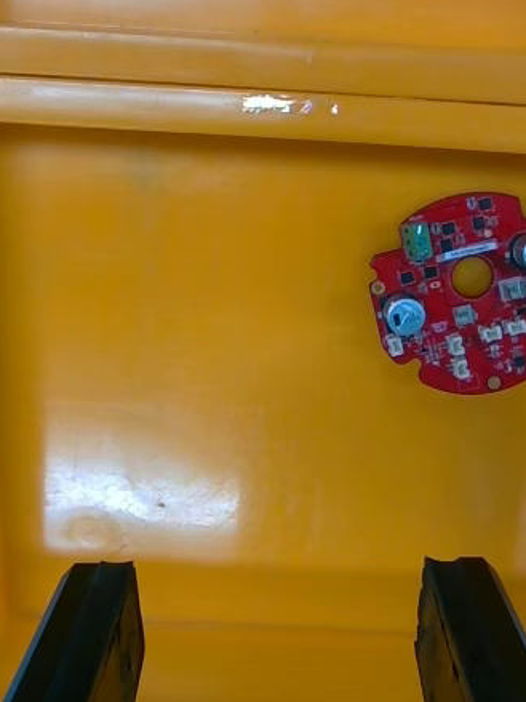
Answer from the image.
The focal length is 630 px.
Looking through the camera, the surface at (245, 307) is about 0.293 meters away.
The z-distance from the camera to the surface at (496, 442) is 0.316 meters.
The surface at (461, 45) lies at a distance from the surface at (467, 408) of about 0.168 meters.
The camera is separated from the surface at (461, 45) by 0.245 meters.
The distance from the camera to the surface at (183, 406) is 0.314 meters.
